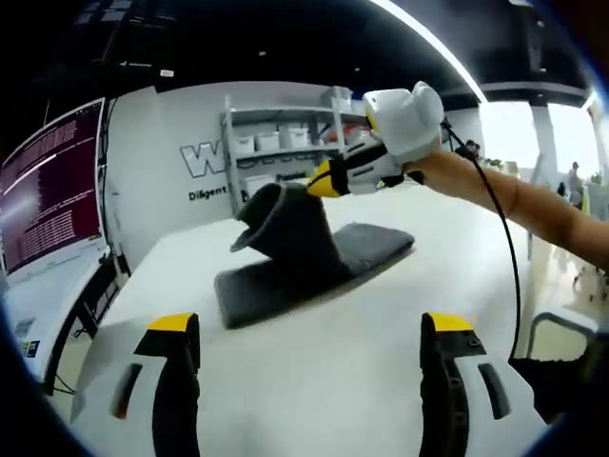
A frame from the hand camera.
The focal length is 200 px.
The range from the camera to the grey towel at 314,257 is 0.301 meters.
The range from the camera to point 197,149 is 2.281 meters.
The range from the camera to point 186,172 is 2.253 meters.
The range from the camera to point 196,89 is 2.074 meters.
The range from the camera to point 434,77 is 2.780 meters.
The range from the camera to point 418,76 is 2.808 meters.
